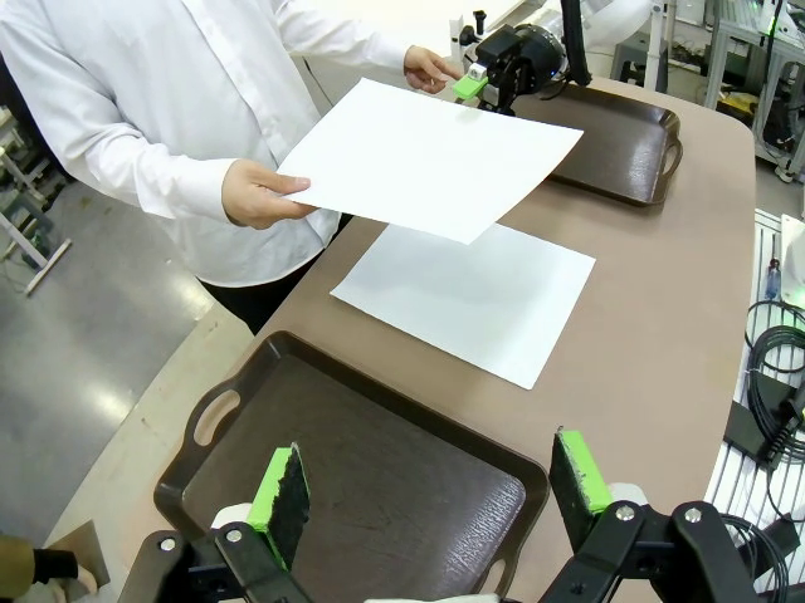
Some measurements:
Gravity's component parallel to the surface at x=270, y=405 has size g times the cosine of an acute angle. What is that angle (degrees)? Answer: 89
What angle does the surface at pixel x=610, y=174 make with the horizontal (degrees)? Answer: 0
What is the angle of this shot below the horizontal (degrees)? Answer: 54
